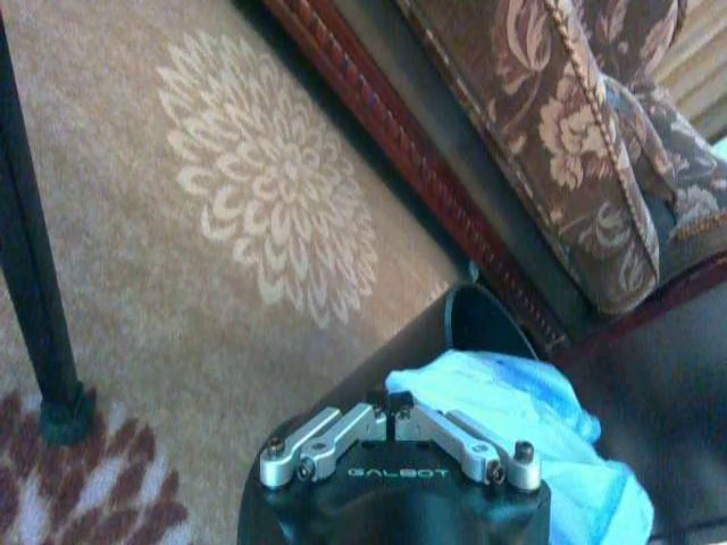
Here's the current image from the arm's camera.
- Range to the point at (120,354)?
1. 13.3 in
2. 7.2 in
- 1
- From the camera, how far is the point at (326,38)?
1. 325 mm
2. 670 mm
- 2
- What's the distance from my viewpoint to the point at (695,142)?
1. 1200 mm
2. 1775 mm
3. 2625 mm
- 1
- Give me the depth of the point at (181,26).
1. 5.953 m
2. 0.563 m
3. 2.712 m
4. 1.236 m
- 2
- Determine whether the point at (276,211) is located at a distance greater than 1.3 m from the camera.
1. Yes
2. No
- 2
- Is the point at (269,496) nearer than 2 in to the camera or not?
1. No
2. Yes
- 1
